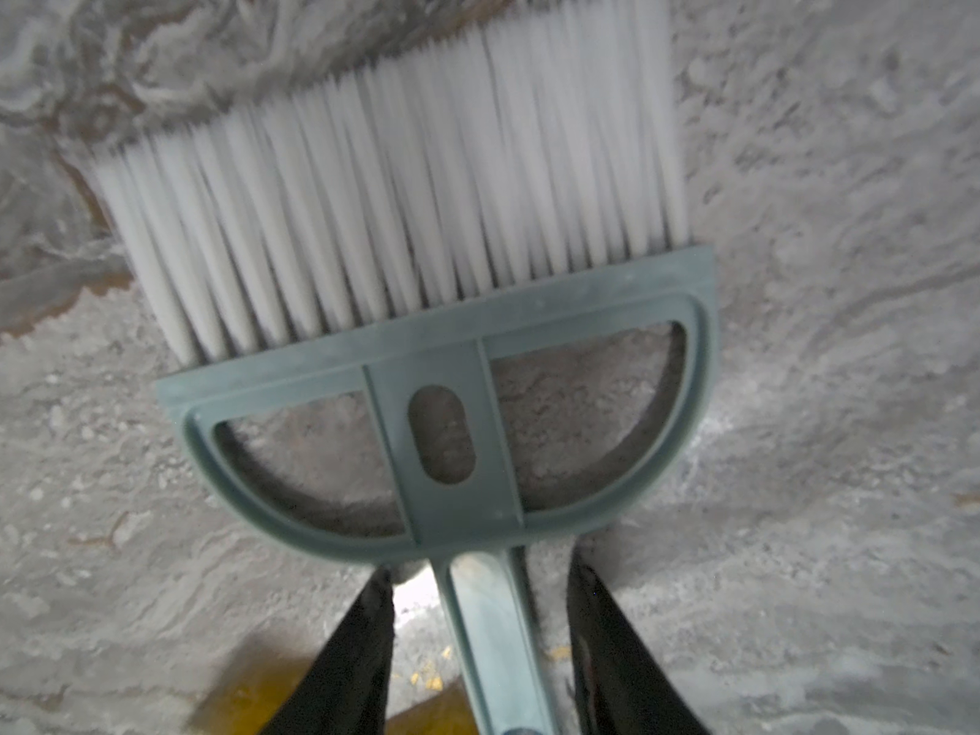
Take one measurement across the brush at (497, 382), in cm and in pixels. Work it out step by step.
Physical span ≈ 11.2 cm
Opposite edges: (201, 471), (715, 318)
Span in pixels = sqrt((715 - 201)^2 + (471 - 318)^2) = 536 px
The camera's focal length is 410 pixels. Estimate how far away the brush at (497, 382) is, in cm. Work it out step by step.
Depth = focal length * physical span / span in pixels = 410 * 11.2 / 536 = 8.6 cm
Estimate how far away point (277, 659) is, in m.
0.11
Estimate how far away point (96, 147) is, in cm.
8.1
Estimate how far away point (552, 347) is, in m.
0.08
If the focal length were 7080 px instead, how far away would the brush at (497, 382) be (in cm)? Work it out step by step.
Depth = focal length * physical span / span in pixels = 7080 * 11.2 / 536 = 147.9 cm
